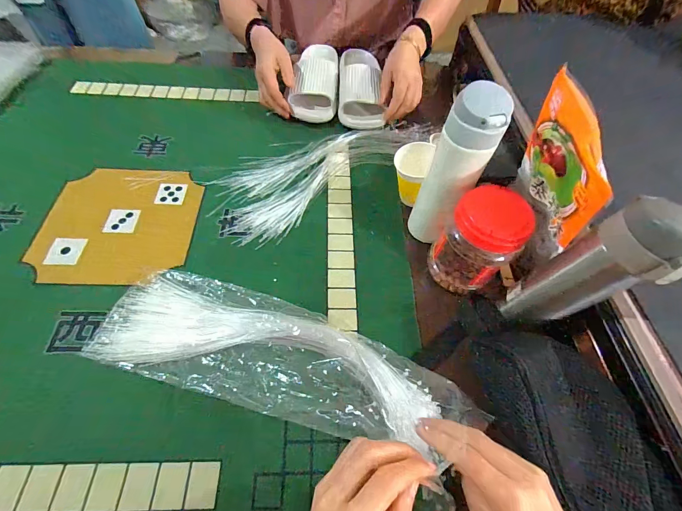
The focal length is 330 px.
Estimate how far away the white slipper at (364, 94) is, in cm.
66.6
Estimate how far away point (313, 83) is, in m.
0.645
